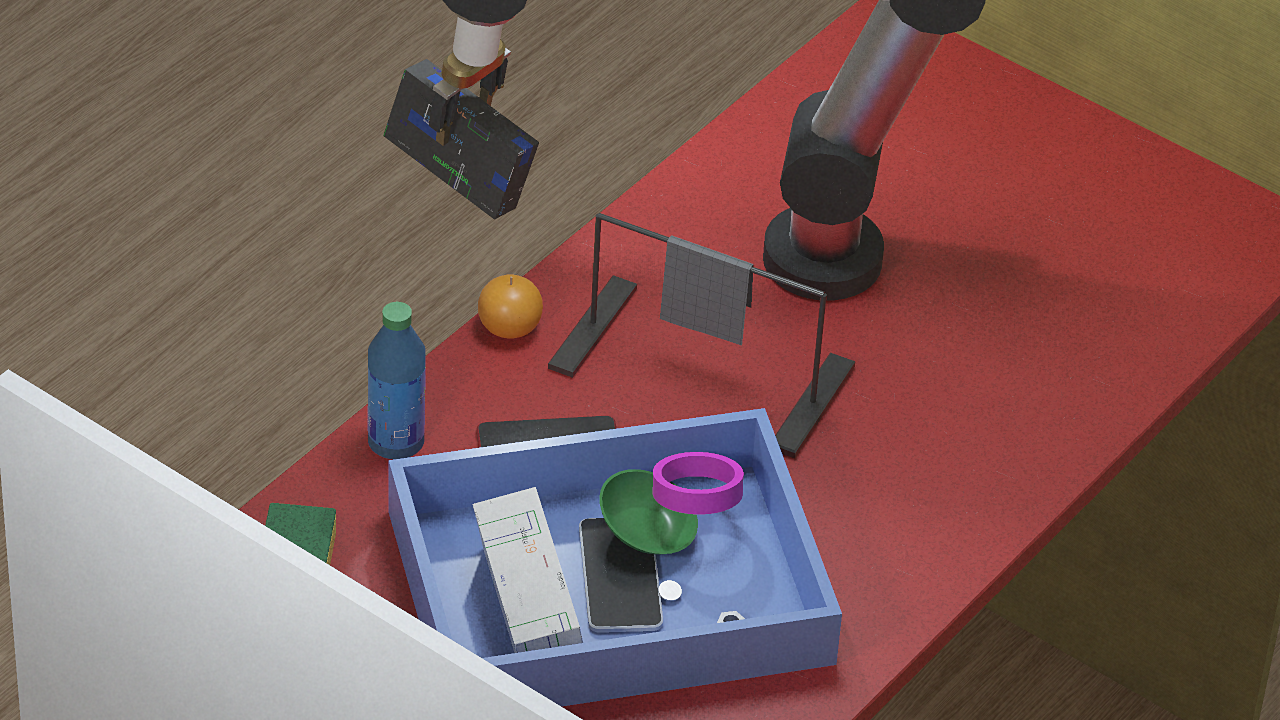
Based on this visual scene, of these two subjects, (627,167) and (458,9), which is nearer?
(458,9)

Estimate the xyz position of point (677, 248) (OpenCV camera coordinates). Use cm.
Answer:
(4.0, -11.8, 455.7)

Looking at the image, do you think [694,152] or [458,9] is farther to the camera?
[694,152]

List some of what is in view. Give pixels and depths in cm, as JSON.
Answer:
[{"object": "bottle", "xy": [396, 386], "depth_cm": 446.9}, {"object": "phone", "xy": [618, 582], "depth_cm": 441.1}]

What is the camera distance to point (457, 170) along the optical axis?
4754mm

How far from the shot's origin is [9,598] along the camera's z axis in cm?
558.2

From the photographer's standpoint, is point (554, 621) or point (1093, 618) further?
point (1093, 618)

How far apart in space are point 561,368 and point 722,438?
225 mm

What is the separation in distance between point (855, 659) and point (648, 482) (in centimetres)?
29.8

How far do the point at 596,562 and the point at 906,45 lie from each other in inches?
24.91

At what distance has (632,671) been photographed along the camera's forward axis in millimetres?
4289

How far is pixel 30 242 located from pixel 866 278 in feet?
5.68

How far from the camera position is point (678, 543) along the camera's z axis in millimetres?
4449

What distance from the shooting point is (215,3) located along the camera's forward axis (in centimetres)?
648.5

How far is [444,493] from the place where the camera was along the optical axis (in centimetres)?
447.0

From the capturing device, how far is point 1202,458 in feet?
17.16

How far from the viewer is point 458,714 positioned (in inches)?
150.45

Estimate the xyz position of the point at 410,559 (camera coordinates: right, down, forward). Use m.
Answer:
(-0.232, 0.202, 4.377)
